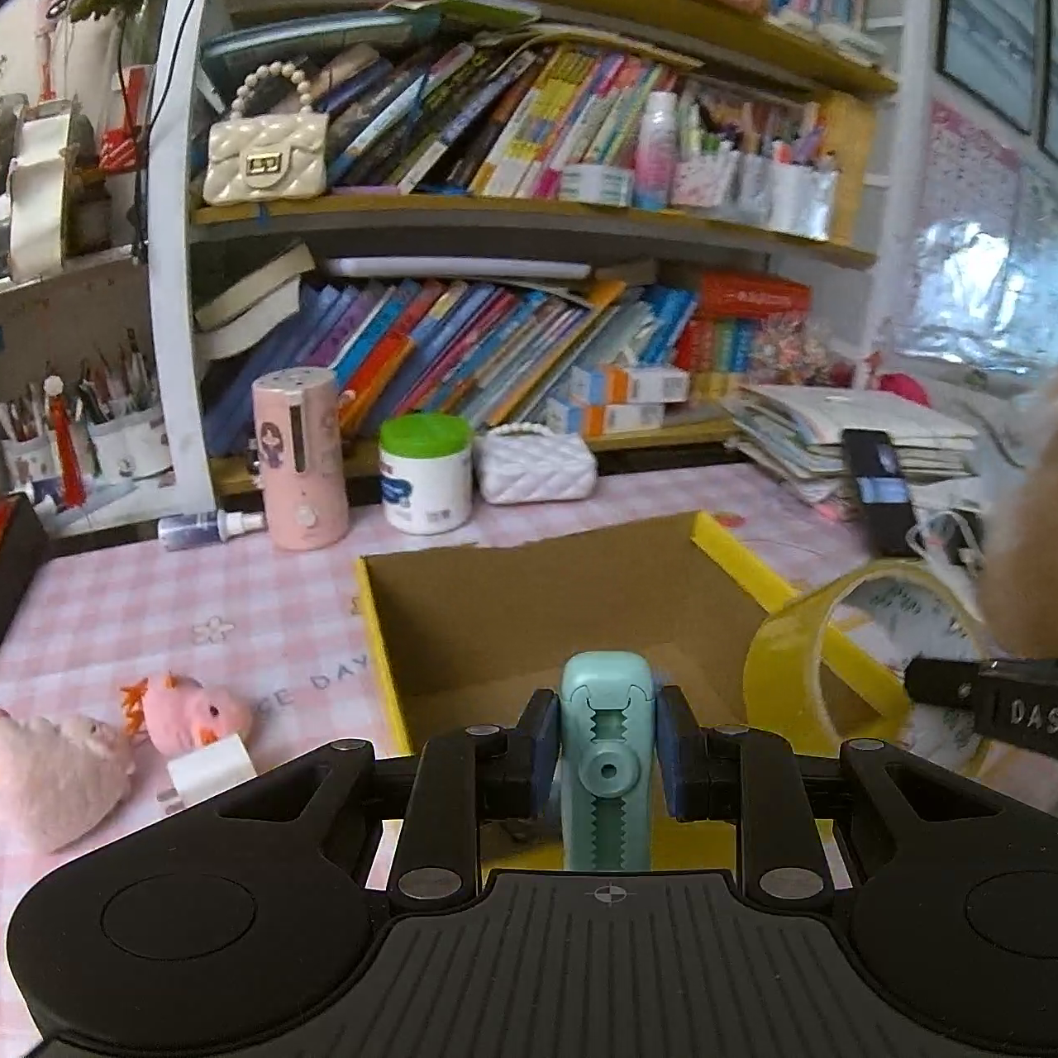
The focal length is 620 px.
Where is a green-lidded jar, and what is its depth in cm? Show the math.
Pixel: (427, 471)
Edge pixels: (381, 474), (473, 474)
Size in the image = 473 - 381 = 92 px
Actual size ~ 9.0 cm
Distance from the camera = focal length * actual size / size in the image = 620 * 9.0 / 92 = 60.7 cm
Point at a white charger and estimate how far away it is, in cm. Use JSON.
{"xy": [206, 769], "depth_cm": 27.4}
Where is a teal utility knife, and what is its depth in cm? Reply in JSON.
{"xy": [608, 726], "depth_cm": 12.7}
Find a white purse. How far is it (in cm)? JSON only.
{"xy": [536, 471], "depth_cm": 64.2}
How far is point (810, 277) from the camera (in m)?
0.928
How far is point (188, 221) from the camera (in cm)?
40.8
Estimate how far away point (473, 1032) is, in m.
0.039
